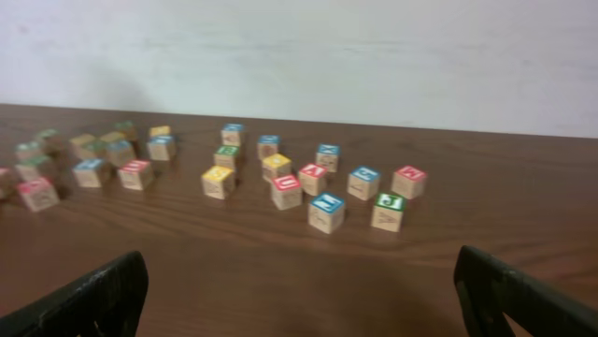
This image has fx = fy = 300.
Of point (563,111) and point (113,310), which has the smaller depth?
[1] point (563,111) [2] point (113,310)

[2] point (113,310)

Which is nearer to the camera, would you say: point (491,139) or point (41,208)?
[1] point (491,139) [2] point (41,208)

[2] point (41,208)

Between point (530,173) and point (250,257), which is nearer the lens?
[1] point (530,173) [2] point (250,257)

[2] point (250,257)

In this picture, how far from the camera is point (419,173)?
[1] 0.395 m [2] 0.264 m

[1] 0.395 m

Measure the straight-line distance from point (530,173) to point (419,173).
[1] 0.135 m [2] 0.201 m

[2] 0.201 m

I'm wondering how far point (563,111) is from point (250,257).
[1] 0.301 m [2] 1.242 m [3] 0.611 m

[3] 0.611 m

